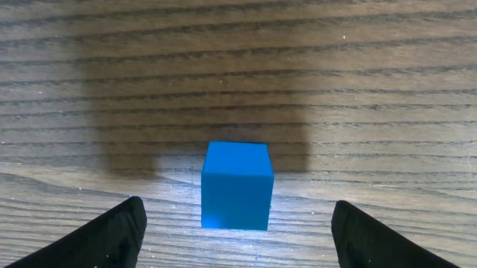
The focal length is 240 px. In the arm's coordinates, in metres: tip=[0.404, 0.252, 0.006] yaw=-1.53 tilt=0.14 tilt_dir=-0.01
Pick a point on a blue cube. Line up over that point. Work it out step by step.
Blue cube: at (237, 187)
Spot straight below the gripper: (238, 211)
Offset right in the picture ≈ 0.000 m
Offset up in the picture ≈ 0.015 m
Picture right, in the arm's axes = (cos(yaw), sin(yaw)) = (cos(-1.53), sin(-1.53)) = (0.041, -0.999)
Picture up, in the arm's axes = (-sin(yaw), cos(yaw)) = (0.999, 0.041)
Move = offset right · picture right + offset up · picture up = 0.000 · (0.041, -0.999) + 0.015 · (0.999, 0.041) = (0.015, 0.001) m
Target = tip + move = (0.404, 0.252) + (0.015, 0.001) = (0.419, 0.253) m
Distance to move = √(0.015² + 0.001²) = 0.015 m
Lined up before the move (within 0.02 m)? 0.015 < 0.02, so yes
